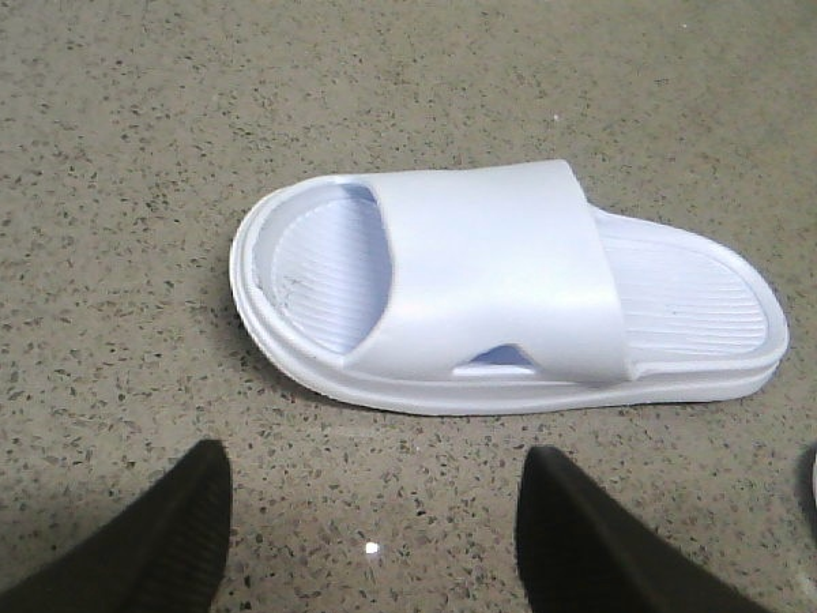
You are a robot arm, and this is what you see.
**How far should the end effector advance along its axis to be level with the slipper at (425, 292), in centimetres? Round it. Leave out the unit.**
10

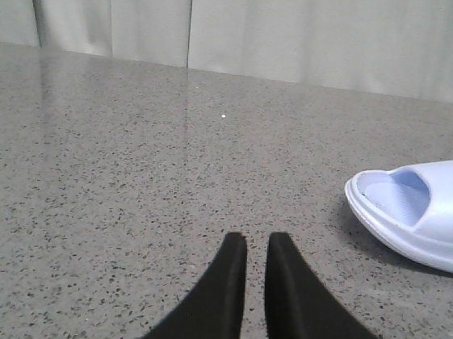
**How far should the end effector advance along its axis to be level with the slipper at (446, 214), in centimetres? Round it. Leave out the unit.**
11

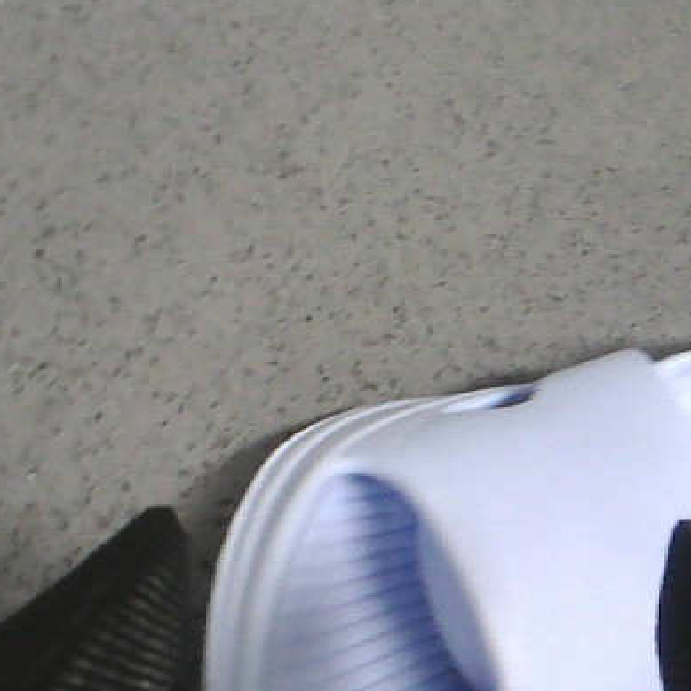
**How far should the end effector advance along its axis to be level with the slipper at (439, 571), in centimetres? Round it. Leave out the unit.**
6

